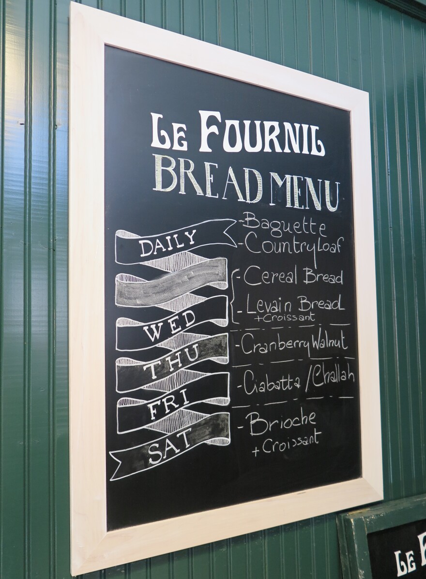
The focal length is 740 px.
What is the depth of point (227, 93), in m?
1.887
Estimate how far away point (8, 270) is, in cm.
163.1
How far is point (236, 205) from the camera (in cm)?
188.7
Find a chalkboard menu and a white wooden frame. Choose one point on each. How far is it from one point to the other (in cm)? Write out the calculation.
Chalkboard menu: pixel (215, 294), depth: about 184.2 cm
White wooden frame: pixel (94, 278), depth: about 168.8 cm
Offset in the image plane: about 27.8 cm
Depth offset = 184.2 - 168.8 = 15.4 cm
Total distance = sqrt(offset in the image plane^2 + depth offset^2) = sqrt(27.8^2 + 15.4^2) = 31.8 cm
